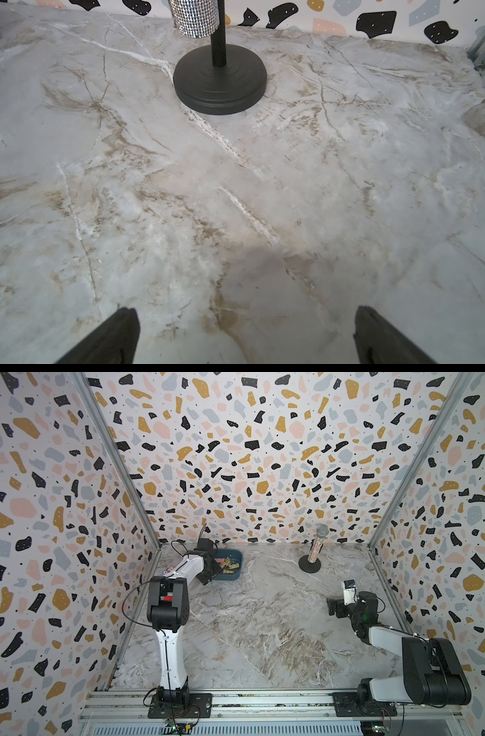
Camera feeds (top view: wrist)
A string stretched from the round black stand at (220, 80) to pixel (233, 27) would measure 0.160 m.
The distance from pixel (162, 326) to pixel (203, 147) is 0.148 m.
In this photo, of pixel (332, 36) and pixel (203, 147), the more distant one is pixel (332, 36).
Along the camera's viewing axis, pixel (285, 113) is 0.259 m out.
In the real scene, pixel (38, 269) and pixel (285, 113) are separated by 0.257 m, point to point.
